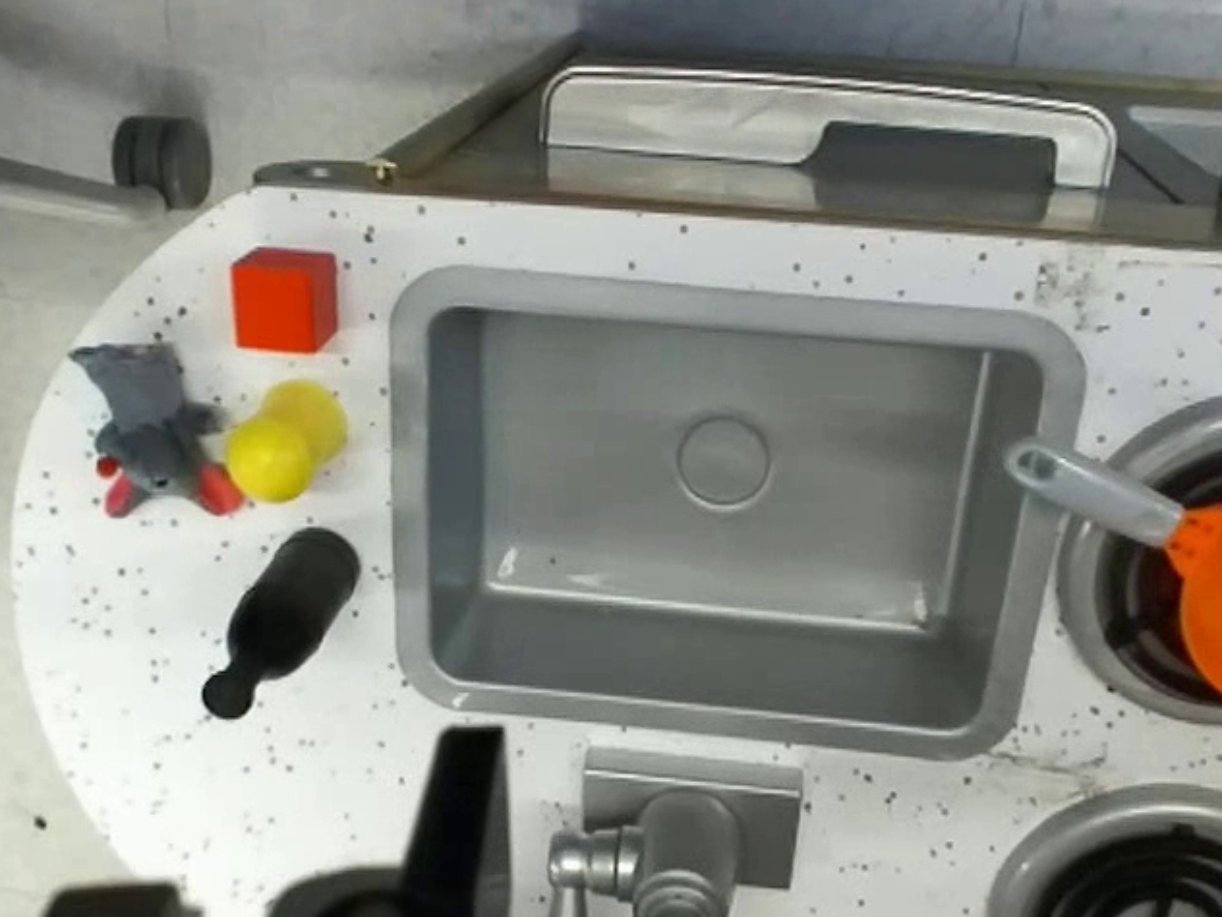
Tell me if the red block is wider than 2cm.

yes

distance camera the small grey toy
Answer in a sentence.

The camera is separated from the small grey toy by 52.1cm.

